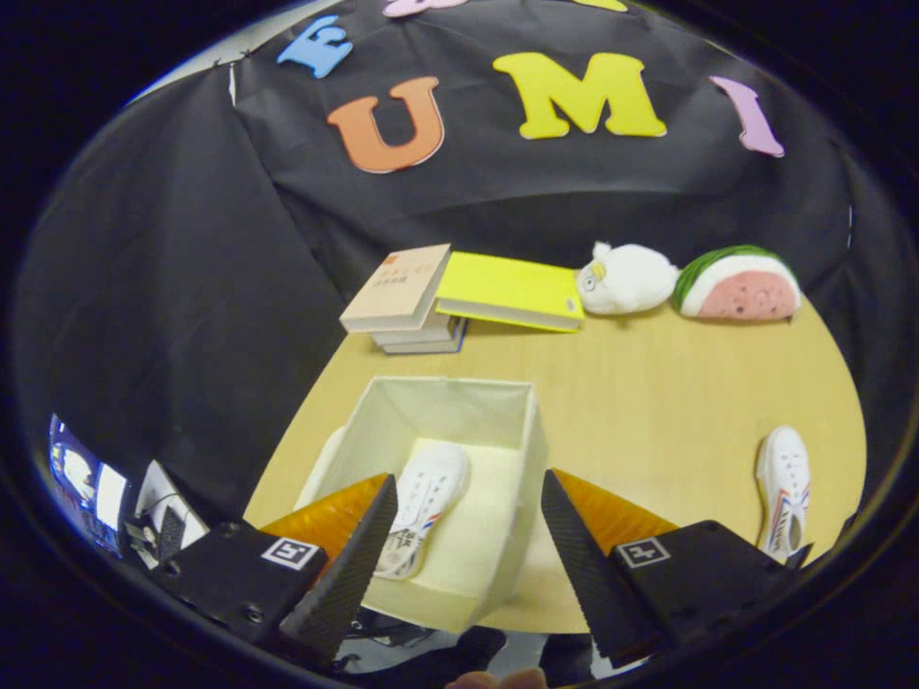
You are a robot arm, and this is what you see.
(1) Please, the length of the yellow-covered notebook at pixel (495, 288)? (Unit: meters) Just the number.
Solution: 0.260
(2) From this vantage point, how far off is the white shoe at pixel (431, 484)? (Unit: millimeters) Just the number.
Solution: 333
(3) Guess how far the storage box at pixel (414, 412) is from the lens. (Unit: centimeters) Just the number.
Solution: 36.4
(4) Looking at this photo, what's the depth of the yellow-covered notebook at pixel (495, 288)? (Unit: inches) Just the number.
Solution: 21.2
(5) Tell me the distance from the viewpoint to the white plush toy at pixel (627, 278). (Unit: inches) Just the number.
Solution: 18.9
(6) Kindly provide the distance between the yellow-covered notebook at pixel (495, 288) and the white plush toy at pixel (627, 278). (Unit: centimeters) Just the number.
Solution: 23.9
